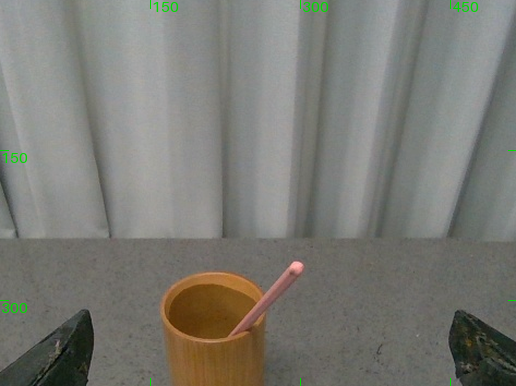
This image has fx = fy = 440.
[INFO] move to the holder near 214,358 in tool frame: 1.8 cm to the left, 17.4 cm down and 14.9 cm forward
